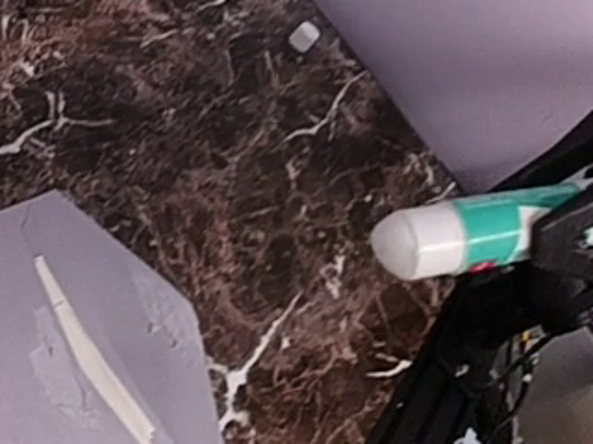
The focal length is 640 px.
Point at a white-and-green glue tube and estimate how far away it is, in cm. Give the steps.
Position in the image: (477, 234)
Opposite edges: (473, 196), (484, 269)
Apparent size = sqrt((484 - 473)^2 + (269 - 196)^2) = 74 px
True size: about 2.4 cm
Distance = focal length * true size / apparent size = 640 * 2.4 / 74 = 20.8 cm
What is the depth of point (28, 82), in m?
0.415
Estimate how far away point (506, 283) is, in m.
0.608
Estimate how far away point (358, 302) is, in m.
0.539
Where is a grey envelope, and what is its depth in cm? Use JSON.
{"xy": [63, 354], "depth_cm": 33.7}
